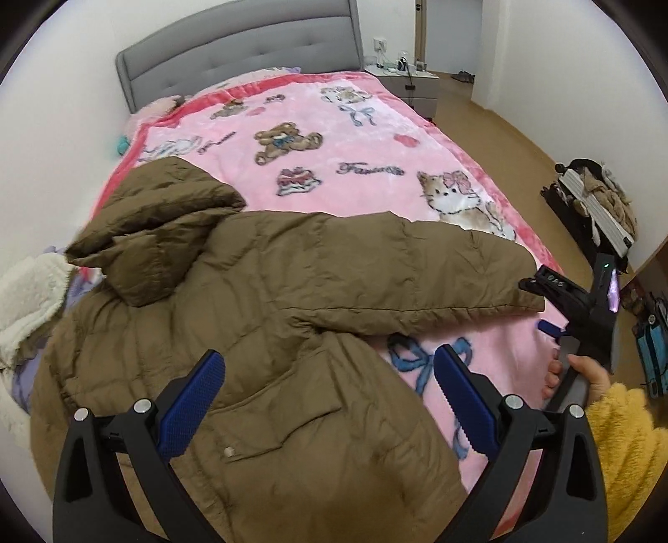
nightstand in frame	yes
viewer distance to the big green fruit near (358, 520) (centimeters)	not found
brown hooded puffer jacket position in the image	(250, 300)
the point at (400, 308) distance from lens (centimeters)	29.2
